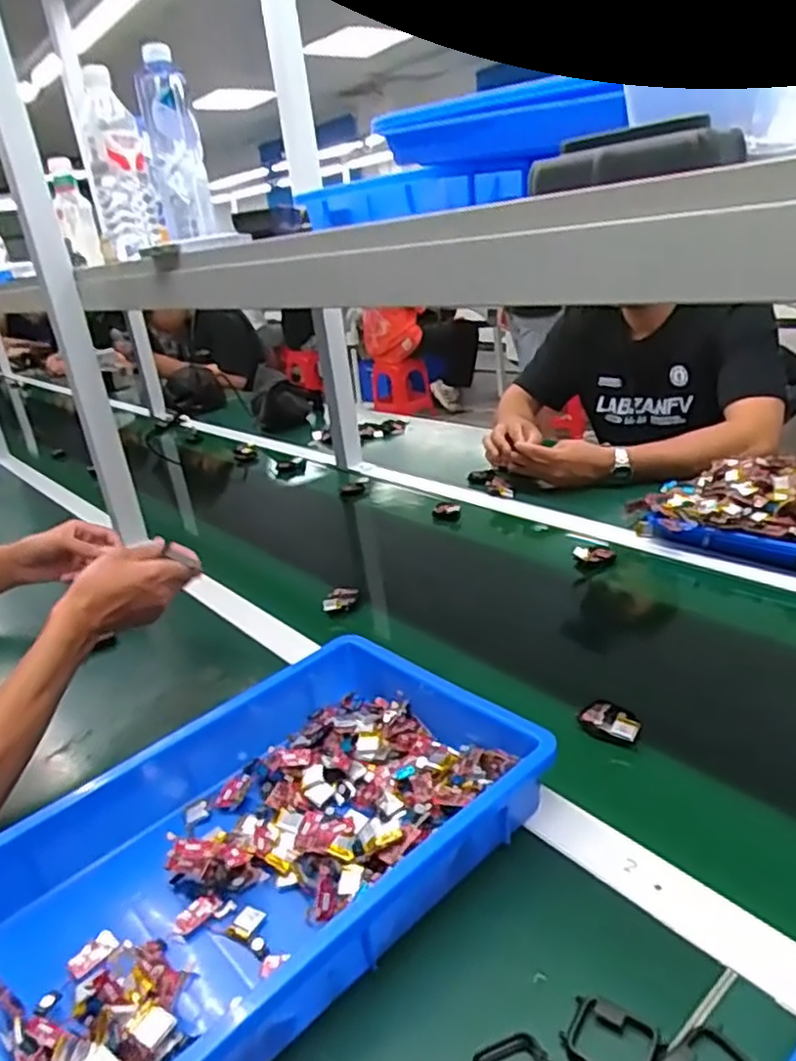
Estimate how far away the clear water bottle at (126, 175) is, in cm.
91.3
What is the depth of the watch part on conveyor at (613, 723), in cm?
59.6
